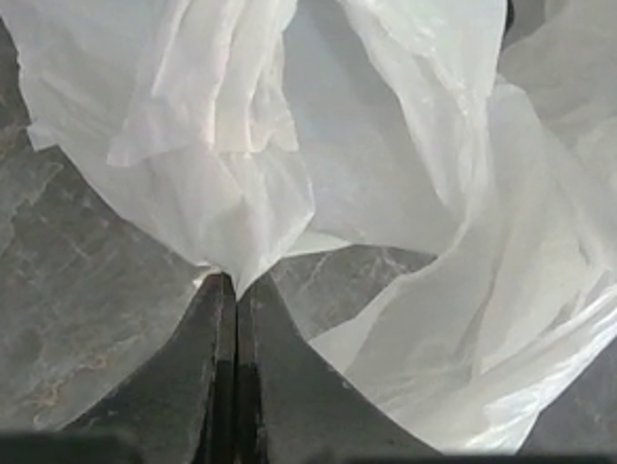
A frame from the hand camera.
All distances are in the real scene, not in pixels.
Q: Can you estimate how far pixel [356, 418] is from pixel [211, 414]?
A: 15 millimetres
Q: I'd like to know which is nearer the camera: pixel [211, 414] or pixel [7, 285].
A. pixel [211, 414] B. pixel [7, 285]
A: A
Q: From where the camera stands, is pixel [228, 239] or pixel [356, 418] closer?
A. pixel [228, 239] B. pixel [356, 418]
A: B
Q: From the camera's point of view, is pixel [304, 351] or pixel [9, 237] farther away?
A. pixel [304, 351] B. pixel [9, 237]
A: B
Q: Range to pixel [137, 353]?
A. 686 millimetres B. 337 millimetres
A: B
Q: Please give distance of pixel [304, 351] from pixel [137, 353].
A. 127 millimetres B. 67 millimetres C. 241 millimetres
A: C
